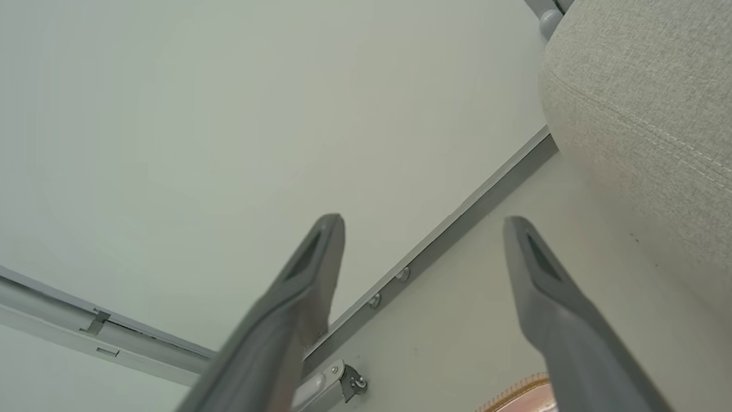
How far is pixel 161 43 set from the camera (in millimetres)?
657

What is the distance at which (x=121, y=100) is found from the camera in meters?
0.695

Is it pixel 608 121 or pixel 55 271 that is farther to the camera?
pixel 55 271

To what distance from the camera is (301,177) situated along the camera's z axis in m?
0.798

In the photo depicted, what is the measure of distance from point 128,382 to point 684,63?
3.171 ft

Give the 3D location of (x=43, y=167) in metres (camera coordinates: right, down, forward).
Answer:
(-0.537, -0.064, 0.736)

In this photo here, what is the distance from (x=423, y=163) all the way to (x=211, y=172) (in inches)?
15.31

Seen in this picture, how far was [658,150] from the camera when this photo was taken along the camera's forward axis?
233 millimetres

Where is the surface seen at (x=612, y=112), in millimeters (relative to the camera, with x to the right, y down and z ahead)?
(173, -67, 277)

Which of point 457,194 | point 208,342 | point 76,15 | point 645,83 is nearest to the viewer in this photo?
point 645,83

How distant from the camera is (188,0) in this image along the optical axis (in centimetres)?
63.0

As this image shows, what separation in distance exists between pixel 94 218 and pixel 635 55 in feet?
2.887

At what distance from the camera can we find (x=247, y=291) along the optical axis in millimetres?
934

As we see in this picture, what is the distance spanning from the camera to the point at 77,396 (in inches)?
28.99

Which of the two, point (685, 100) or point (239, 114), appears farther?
point (239, 114)

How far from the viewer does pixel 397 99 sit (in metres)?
0.728

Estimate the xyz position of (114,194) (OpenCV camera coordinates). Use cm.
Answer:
(-45.0, -2.0, 78.4)

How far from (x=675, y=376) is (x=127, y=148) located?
0.856m

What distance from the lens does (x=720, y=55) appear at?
0.675 ft

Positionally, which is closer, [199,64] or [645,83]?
[645,83]

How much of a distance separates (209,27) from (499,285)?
0.624 metres

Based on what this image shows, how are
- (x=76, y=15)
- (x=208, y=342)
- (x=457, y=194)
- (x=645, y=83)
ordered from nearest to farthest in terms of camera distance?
(x=645, y=83)
(x=76, y=15)
(x=457, y=194)
(x=208, y=342)

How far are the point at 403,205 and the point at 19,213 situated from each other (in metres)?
0.692
